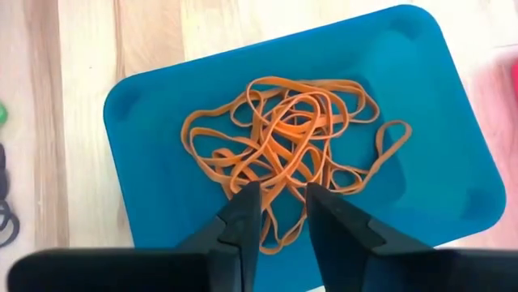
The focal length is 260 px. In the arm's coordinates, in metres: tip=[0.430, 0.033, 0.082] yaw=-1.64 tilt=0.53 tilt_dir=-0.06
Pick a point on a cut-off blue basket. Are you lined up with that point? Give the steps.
Cut-off blue basket: at (434, 194)
Going straight down, the gripper lands at: (276, 192)
Error right in the image ≈ 0.103 m
Error up in the image ≈ -0.001 m
Image right, in the arm's axes = (cos(yaw), sin(yaw)) = (cos(-1.64), sin(-1.64)) = (-0.069, -0.998)
Image up, in the arm's axes = (-sin(yaw), cos(yaw)) = (0.998, -0.069)
Move = error right * image right + error up * image up = 0.103 * (-0.069, -0.998) + (-0.001) * (0.998, -0.069) = (-0.008, -0.103) m
New position = tip + move = (0.430, 0.033) + (-0.008, -0.103) = (0.422, -0.070) m
Distance to move = sqrt((-0.008)^2 + (-0.103)^2) = 0.103 m
Lined up (within 0.02 m)? 0.103 >= 0.02, so no
